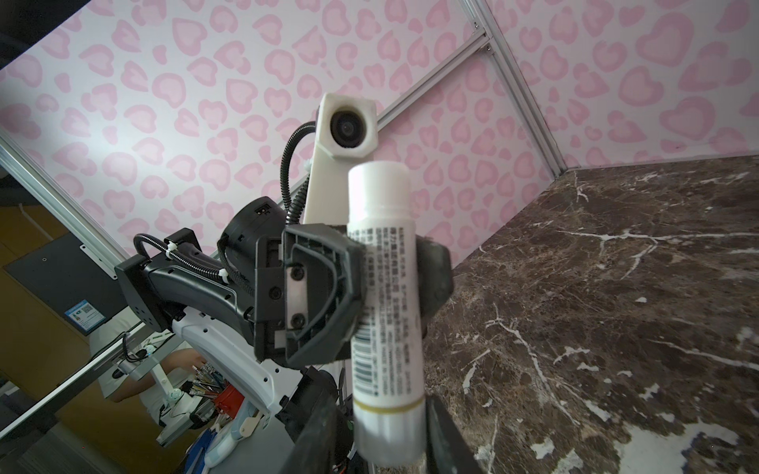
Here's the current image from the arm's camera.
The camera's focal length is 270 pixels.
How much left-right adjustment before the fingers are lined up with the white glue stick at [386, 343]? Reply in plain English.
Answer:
Compared with the fingertips, the white glue stick sits off to the side by 0.4 centimetres to the right.
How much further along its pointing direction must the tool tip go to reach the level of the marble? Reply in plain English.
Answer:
Only counting the approach direction, the marble is forward of the fingertip plane by 17.6 centimetres.
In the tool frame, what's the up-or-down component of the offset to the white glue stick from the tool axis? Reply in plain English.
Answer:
To bring the jaws onto the white glue stick vertically in the wrist view, the gripper should travel 2.2 centimetres up.
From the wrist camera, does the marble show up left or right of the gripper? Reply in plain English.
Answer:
The marble lies to the gripper's right.
